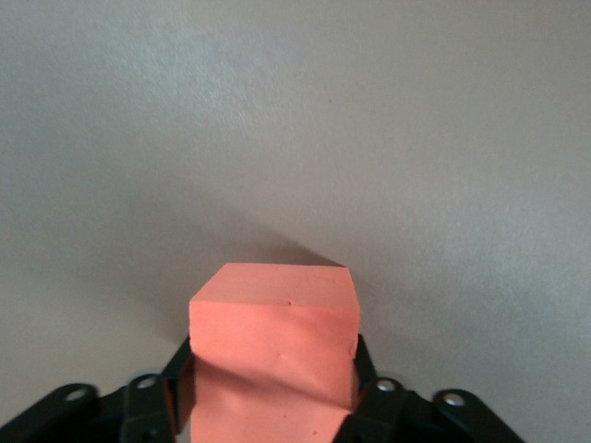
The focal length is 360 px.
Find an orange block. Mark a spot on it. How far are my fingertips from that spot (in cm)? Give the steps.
Where the fingertips would meet: at (275, 360), depth ≈ 16.4 cm
Orange block: at (273, 328), depth ≈ 13.1 cm
Ahead = object depth − fingertip depth = 13.1 − 16.4 = -3.3 cm
Right of the fingertips ≈ 0.1 cm
Down from the fingertips ≈ -2.5 cm
Straight-line distance = √(ahead² + right² + down²) = √((-3.3)² + 0.1² + (-2.5)²) = 4.1 cm
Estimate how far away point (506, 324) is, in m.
0.18
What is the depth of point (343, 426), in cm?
8.7
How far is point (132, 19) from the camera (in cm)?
17.0
